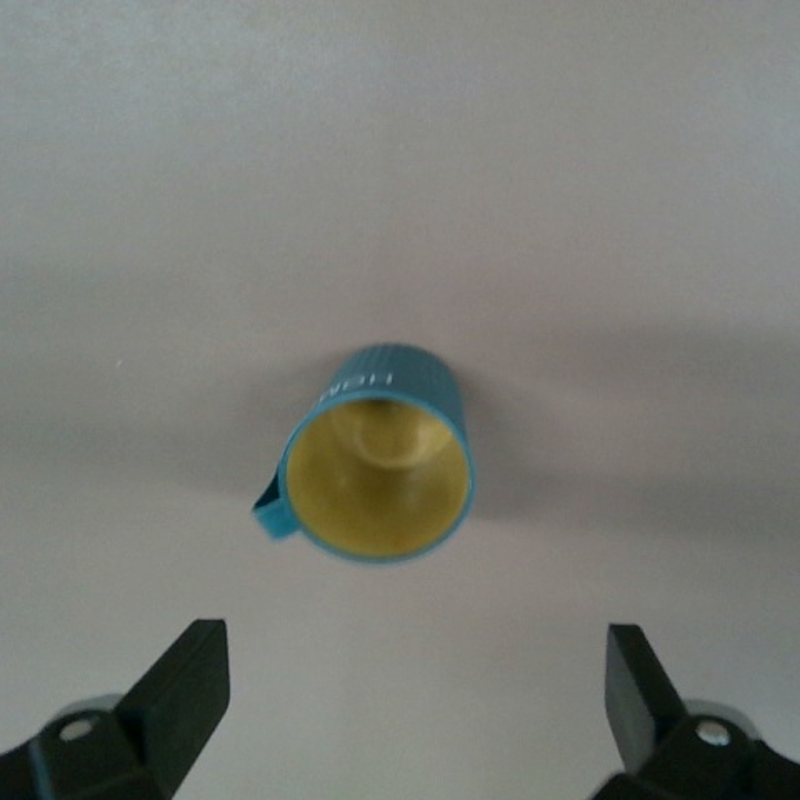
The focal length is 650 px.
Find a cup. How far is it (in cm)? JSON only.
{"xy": [374, 479], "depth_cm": 35.8}
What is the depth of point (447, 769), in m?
0.44
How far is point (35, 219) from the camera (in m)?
0.33
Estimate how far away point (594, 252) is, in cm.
33.4
